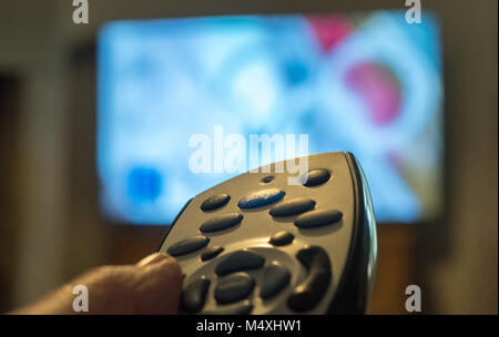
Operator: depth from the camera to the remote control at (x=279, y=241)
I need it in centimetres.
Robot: 22.2 cm
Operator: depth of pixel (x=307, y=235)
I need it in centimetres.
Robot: 22.2 cm
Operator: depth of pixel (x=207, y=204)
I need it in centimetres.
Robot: 25.4 cm
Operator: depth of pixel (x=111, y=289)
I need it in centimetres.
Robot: 19.6 cm
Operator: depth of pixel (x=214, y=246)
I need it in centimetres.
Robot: 22.9 cm
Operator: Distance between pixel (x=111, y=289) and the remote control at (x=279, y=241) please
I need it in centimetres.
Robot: 5.1 cm
